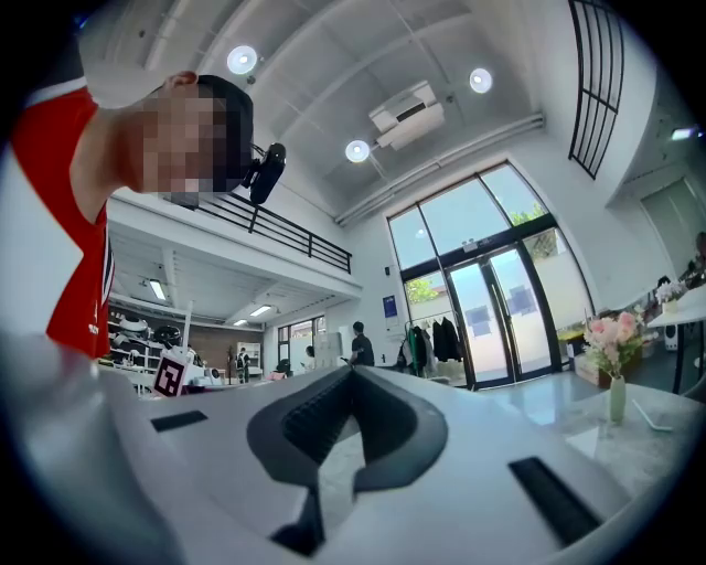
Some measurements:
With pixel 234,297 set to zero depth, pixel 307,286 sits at -2.0 ft.
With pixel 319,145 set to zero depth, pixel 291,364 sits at 6.3 ft.
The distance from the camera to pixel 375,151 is 12.8 ft.
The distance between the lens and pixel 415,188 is 12.7 ft.
